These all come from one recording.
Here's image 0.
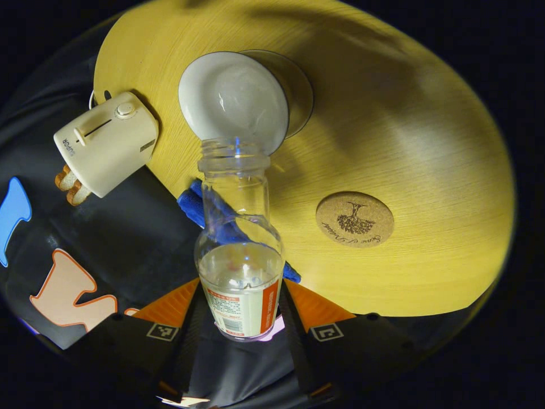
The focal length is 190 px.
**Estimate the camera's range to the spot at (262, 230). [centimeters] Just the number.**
10.0

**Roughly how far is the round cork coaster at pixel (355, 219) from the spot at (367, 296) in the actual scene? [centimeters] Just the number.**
28.0

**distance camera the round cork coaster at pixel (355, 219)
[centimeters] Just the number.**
19.2

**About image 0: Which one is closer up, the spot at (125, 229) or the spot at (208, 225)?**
spot at (208, 225)

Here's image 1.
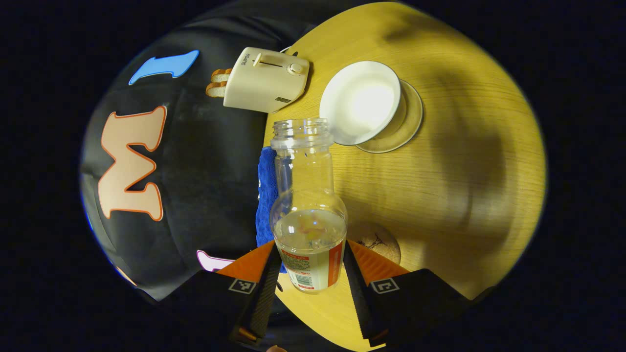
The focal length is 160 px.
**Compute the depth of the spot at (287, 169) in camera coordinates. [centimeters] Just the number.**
9.3

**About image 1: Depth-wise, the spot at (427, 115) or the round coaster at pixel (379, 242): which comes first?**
spot at (427, 115)

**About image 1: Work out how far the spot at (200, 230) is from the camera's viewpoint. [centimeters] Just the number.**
37.6

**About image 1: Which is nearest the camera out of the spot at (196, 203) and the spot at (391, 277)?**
spot at (391, 277)

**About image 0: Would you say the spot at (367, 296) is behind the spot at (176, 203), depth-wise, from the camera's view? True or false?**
false

